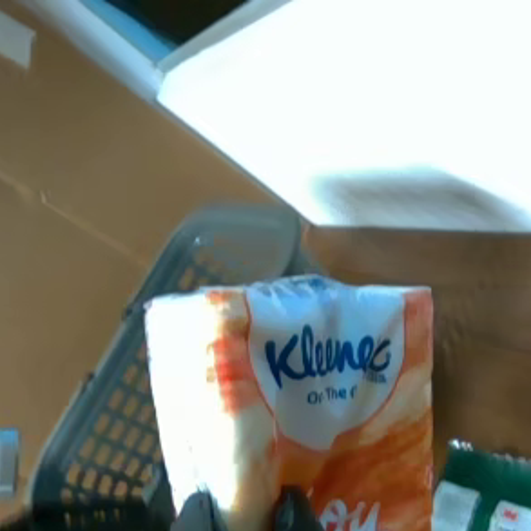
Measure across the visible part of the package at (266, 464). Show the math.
Real size ≈ 4.6 cm
Edge pixels: (168, 465), (431, 463)
Apparent size = sqrt((431 - 168)^2 + (465 - 463)^2) = 263 px
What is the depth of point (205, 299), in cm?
8.5
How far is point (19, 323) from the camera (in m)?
0.86
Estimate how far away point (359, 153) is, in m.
0.72
